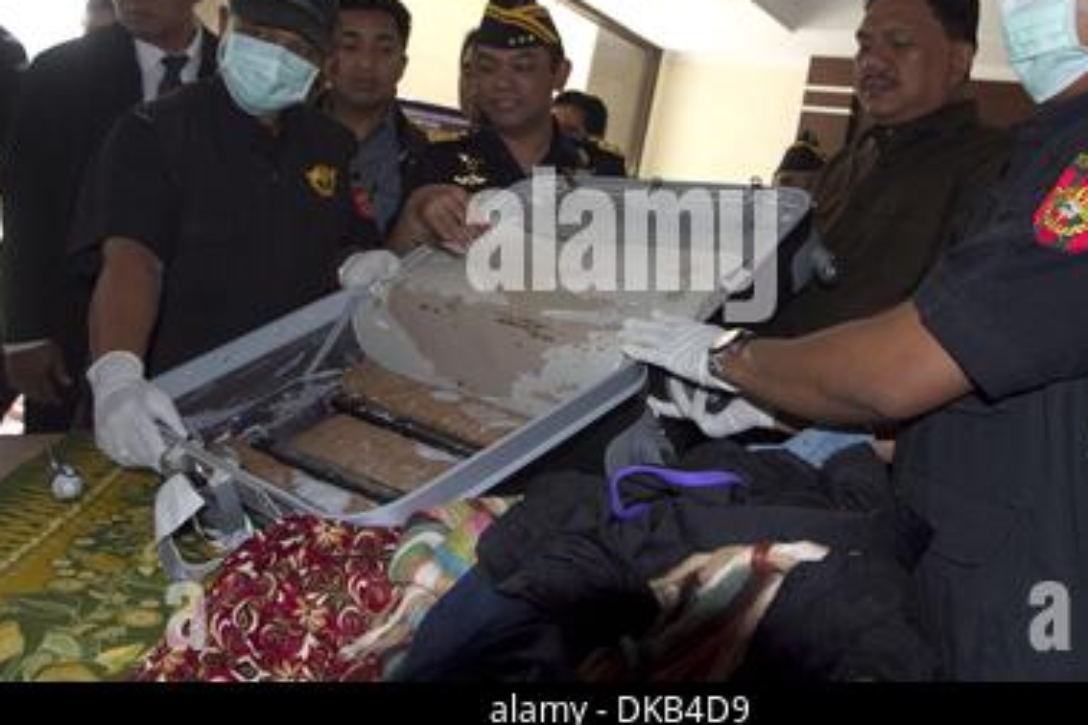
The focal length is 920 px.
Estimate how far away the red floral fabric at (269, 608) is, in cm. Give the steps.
Opposite edges: (139, 670), (382, 670)
Physical span ≈ 22.0 cm
Span in the image = 382 - 139 = 243 px
Depth = focal length × physical span / span in the image = 920 × 22.0 / 243 = 83.3 cm
